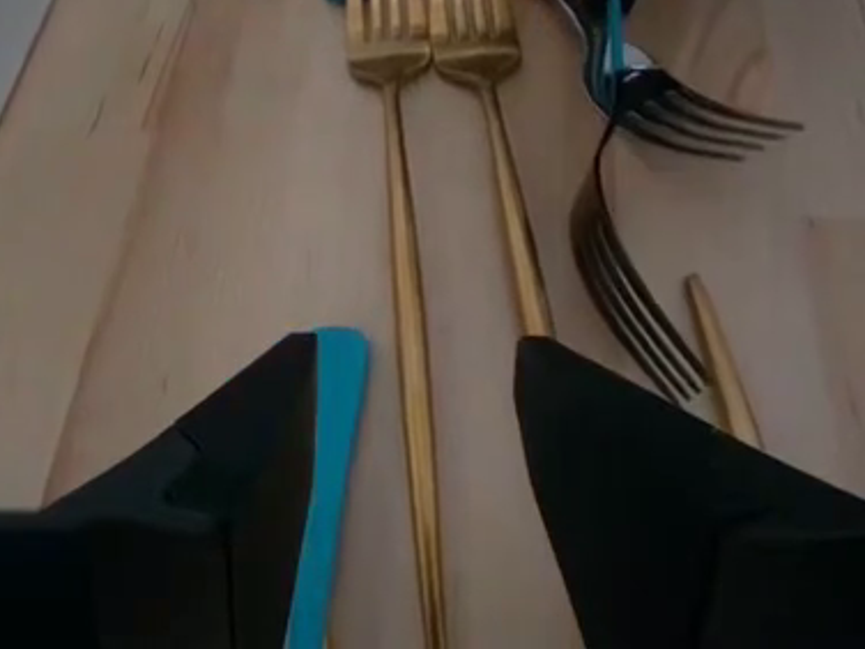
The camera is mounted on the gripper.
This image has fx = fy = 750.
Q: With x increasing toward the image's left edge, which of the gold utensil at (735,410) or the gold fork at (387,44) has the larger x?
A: the gold fork
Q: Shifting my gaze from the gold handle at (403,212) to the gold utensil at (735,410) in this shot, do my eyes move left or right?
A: right
